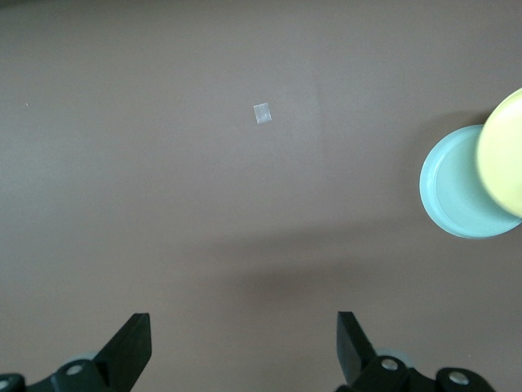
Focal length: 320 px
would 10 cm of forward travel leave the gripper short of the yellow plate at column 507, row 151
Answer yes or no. yes
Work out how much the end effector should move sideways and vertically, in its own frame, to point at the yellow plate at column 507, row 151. You'd move 31.4 cm right and 10.2 cm up.
